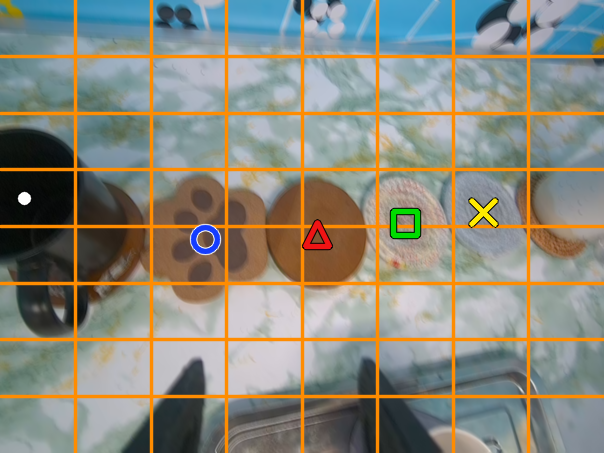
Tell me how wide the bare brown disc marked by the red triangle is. 0.109 meters
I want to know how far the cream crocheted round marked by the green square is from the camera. 0.341 meters
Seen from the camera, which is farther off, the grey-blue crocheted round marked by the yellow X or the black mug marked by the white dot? the grey-blue crocheted round
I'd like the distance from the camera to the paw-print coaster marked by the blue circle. 0.296 meters
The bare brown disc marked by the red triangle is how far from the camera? 0.314 meters
